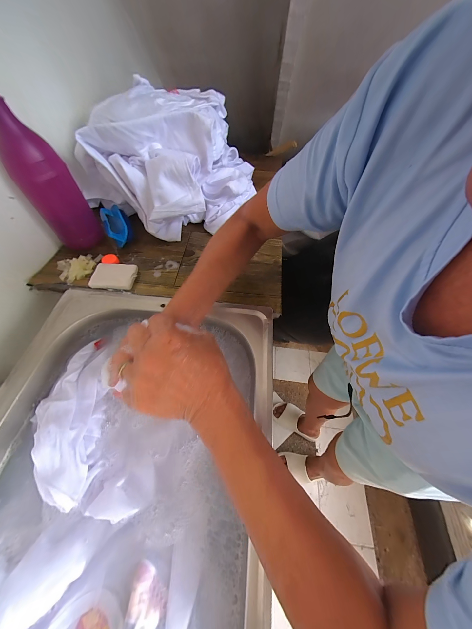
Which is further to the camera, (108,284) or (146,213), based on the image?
(146,213)

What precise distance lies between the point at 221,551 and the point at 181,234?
0.562 meters

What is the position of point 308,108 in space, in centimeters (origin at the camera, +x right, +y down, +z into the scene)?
(30.8, -88.1, 90.8)

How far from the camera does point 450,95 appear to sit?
0.122 m

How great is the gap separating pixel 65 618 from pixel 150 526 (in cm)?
10.2

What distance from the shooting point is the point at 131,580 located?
9.47 inches

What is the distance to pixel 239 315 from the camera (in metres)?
0.398

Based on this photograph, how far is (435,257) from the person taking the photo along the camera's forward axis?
0.460 ft

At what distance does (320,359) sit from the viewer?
122.5cm

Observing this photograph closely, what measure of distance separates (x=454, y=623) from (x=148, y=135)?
2.069ft

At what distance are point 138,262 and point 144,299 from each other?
4.16 inches

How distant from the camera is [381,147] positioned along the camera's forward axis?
15.2cm

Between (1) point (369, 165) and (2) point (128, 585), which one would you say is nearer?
(1) point (369, 165)

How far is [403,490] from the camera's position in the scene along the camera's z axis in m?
0.390

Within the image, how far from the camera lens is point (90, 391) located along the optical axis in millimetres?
339

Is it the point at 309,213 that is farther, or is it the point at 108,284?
the point at 108,284

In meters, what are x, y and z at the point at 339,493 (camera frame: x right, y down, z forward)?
(0.439, 0.760, 0.903)

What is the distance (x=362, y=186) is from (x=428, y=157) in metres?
0.042

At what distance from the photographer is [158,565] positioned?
0.815ft

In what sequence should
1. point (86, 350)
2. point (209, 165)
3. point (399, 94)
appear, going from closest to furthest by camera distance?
point (399, 94) → point (86, 350) → point (209, 165)

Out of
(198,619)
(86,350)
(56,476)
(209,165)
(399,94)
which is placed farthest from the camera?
(209,165)

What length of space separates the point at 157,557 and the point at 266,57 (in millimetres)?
1276

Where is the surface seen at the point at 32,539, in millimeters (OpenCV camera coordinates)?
(-247, 273, 259)
